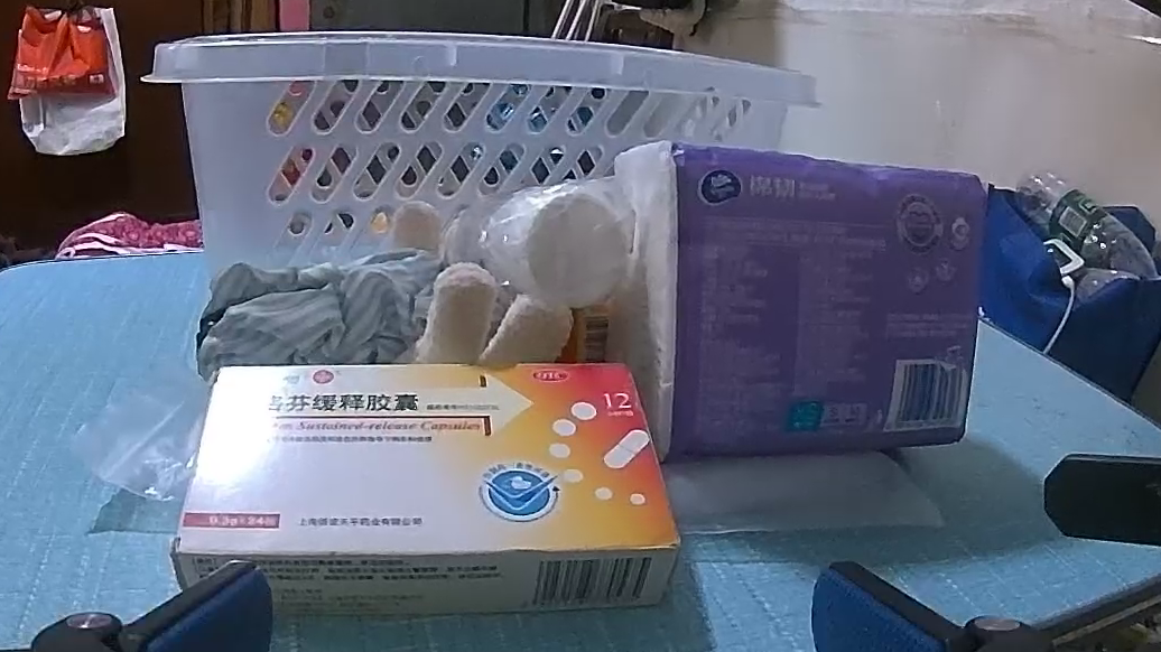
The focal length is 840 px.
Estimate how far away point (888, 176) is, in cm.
25.2
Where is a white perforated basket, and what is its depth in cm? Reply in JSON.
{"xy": [313, 132], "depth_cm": 29.4}
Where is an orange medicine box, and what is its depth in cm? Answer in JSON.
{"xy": [400, 486], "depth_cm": 20.9}
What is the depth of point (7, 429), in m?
0.266
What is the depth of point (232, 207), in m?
0.311
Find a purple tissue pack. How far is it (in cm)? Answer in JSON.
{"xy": [810, 319], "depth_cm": 25.1}
